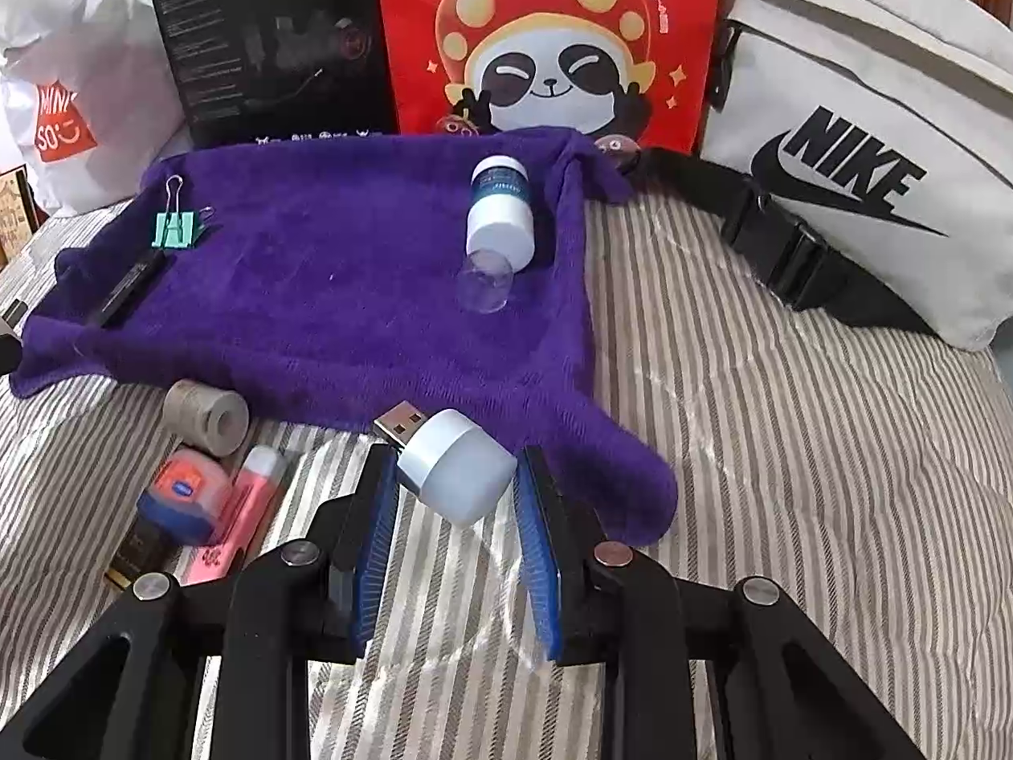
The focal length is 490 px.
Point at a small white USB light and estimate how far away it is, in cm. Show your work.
Position in the image: (453, 467)
Opposite edges: (411, 491), (471, 420)
Span in the image = √((471 − 411)² + (491 − 420)²) = 93 px
True span ≈ 2.2 cm
Depth = focal length × true span ÷ span in the image = 490 × 2.2 ÷ 93 = 11.6 cm
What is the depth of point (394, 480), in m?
0.11
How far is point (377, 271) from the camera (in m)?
0.28
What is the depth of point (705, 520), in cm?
16.7
